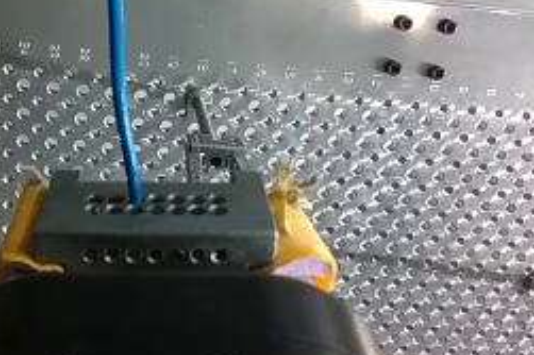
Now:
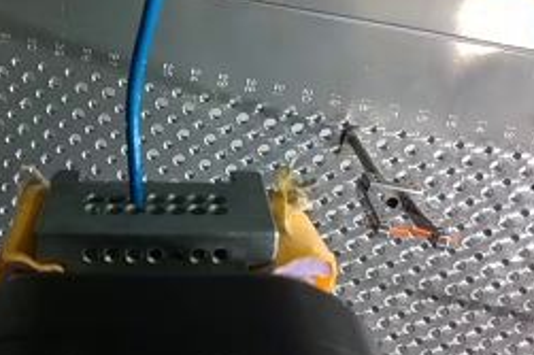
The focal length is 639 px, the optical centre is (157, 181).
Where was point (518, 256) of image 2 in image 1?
[373, 200]
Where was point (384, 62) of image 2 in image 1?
[216, 18]
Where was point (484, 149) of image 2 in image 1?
[325, 98]
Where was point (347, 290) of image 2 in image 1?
hidden
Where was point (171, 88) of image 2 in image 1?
[1, 64]
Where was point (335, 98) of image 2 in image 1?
[172, 60]
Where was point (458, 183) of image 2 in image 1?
[305, 135]
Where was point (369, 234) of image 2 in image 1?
hidden
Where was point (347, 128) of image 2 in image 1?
[190, 90]
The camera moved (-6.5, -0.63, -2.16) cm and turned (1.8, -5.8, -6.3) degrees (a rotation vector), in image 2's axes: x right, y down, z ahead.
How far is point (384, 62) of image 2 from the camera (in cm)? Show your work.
Match in image 1: (216, 18)
Lens distortion: small
Without the rotation = (216, 18) rotated by (-1.8, 5.8, 6.3) degrees = (298, 48)
Parallax in x = 298 - 384 = -86 px
Pixels from centre = 298 - 157 = 141 px
Depth = (focal length × move right - pixels from centre × move ahead) / parallax = (639 × (-6.5) - 141 × (-2.16)) / (-86) = (-4153.5 - (-304.56)) / (-86) = -3848.94 / (-86) = 44.8 cm
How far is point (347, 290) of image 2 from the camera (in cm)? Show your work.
Match in image 1: hidden, so can't triangulate
Depth by eye ≈ 51.9 cm
